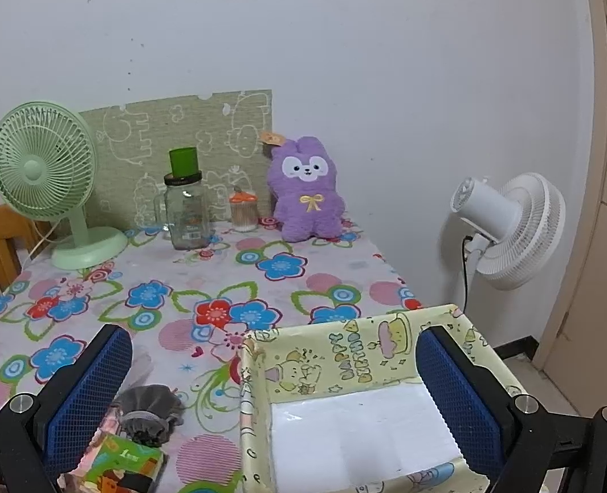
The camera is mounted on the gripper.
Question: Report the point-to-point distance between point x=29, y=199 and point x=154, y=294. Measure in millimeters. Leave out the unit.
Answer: 278

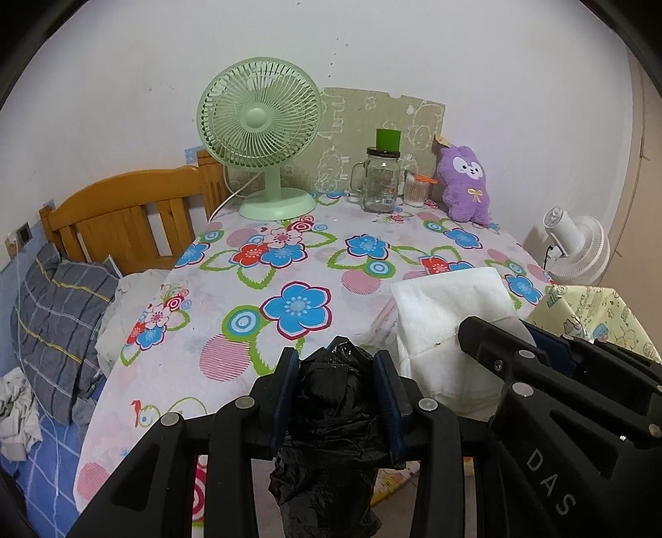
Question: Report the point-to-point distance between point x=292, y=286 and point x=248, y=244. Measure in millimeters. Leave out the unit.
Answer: 144

